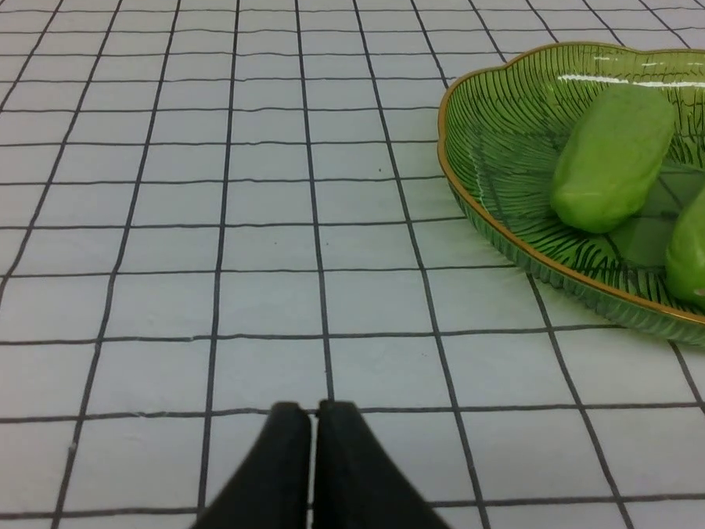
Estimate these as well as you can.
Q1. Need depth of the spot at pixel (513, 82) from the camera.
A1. ~423 millimeters

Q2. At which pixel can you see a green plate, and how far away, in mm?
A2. (501, 130), 416 millimeters

